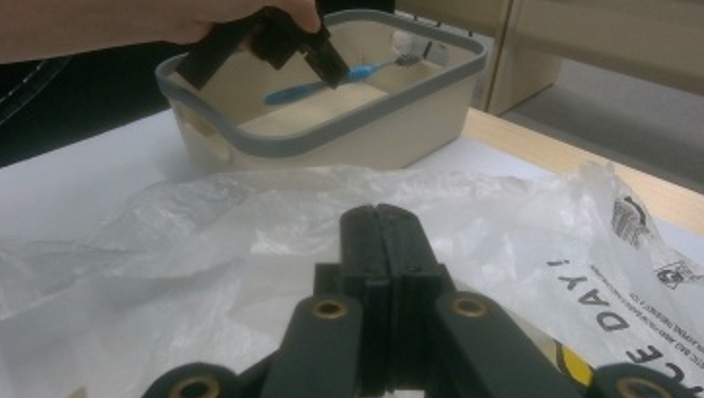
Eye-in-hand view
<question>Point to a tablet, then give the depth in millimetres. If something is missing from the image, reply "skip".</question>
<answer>skip</answer>
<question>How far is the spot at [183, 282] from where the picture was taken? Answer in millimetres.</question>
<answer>296 millimetres</answer>
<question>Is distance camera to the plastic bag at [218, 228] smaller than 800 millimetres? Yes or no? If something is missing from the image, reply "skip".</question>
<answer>yes</answer>
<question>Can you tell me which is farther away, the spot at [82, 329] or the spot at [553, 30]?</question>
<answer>the spot at [553, 30]</answer>
